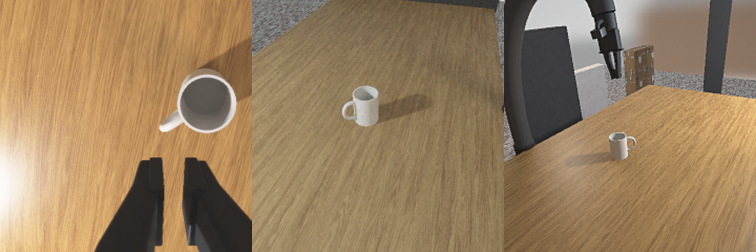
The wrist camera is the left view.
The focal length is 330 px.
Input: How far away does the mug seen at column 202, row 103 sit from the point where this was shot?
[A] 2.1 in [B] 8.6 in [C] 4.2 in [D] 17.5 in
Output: [D]
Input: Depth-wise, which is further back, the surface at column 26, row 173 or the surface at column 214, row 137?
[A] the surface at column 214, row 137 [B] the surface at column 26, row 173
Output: [B]
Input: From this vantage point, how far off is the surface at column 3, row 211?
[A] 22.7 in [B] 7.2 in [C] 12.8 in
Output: [A]
